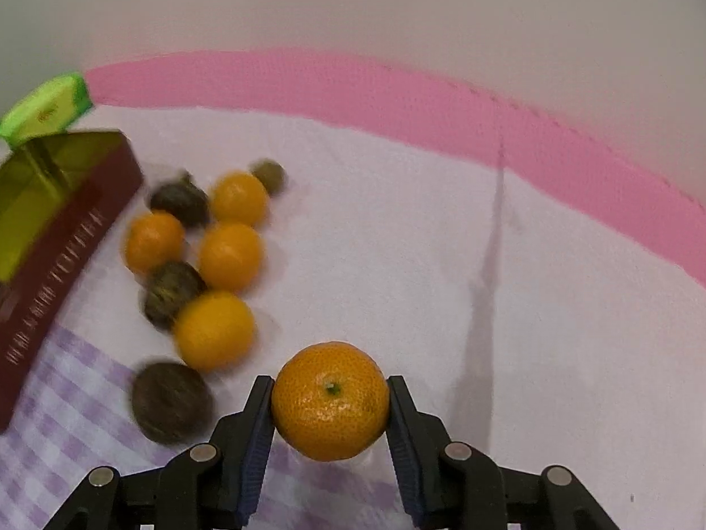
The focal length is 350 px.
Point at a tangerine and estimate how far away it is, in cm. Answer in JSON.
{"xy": [330, 400], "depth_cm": 9.8}
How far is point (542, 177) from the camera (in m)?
0.258
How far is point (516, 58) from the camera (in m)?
0.273
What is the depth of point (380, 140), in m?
0.273
